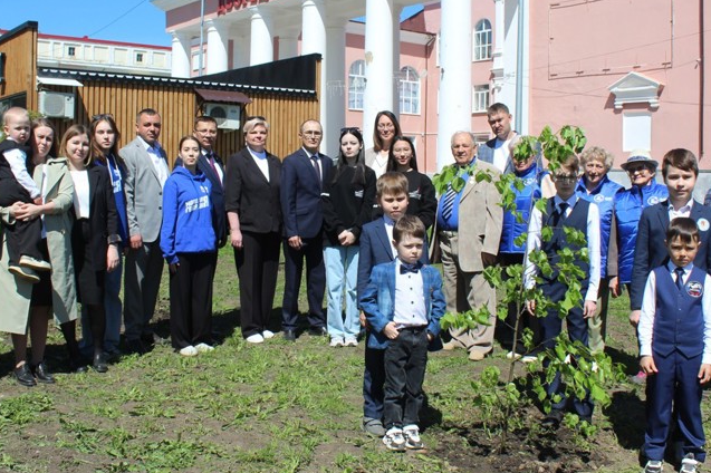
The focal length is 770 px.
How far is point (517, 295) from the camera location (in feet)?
14.4

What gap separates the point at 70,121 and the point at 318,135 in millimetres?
8514

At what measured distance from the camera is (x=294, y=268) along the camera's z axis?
23.5ft

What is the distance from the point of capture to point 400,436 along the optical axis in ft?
14.8

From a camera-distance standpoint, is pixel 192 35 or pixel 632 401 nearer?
pixel 632 401

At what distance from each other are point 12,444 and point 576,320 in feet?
11.3

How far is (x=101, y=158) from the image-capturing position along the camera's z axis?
616 cm

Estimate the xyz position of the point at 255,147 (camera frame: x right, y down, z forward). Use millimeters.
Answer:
(-916, -811, 7027)

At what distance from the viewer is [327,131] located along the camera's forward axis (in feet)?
90.0

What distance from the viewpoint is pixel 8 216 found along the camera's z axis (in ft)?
17.3

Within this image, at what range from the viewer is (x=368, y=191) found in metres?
6.90

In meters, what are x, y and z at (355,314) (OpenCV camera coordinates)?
(0.00, 0.70, 7.00)

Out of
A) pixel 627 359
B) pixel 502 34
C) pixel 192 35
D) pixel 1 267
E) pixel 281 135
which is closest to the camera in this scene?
pixel 1 267

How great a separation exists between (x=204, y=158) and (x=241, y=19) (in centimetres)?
2649

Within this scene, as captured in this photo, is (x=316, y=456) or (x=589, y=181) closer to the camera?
(x=316, y=456)

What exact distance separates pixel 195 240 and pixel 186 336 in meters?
0.83

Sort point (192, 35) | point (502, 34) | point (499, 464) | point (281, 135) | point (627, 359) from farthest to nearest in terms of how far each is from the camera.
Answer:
point (192, 35), point (502, 34), point (281, 135), point (627, 359), point (499, 464)

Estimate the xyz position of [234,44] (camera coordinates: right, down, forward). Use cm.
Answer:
(-577, -921, 3661)

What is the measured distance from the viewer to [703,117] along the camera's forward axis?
69.0 feet

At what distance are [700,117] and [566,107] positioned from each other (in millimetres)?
4329

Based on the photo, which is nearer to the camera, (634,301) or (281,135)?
(634,301)

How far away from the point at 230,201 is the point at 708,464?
4.28 meters

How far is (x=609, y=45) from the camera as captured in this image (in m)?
22.9
